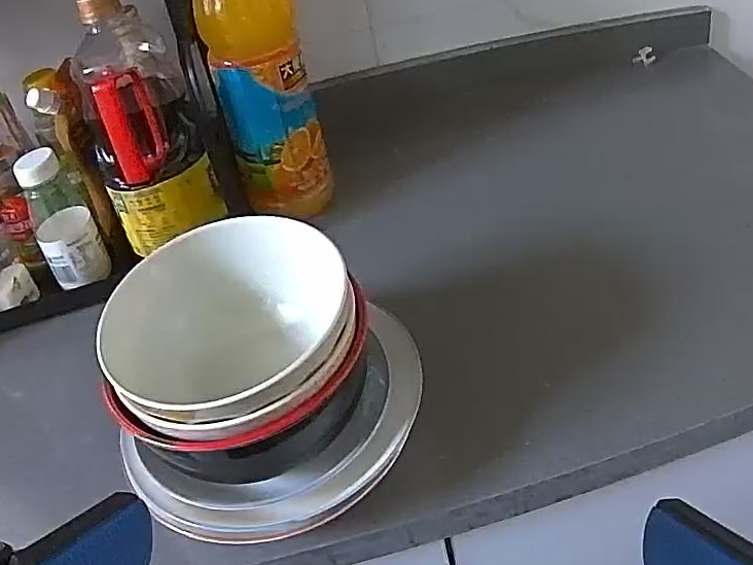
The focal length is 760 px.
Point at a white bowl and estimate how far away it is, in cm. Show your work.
Position in the image: (239, 309)
Endpoints: (109, 380), (341, 258)
Size in pixels = √((341 - 109)² + (380 - 258)²) = 262 px
Physical size ≈ 15.6 cm
Depth = focal length · physical size / size in pixels = 760 · 15.6 / 262 = 45.3 cm
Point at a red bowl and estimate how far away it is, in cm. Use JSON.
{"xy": [319, 397], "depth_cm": 40.6}
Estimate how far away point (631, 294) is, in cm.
57.3
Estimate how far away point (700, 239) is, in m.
0.608
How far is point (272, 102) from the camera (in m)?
0.619
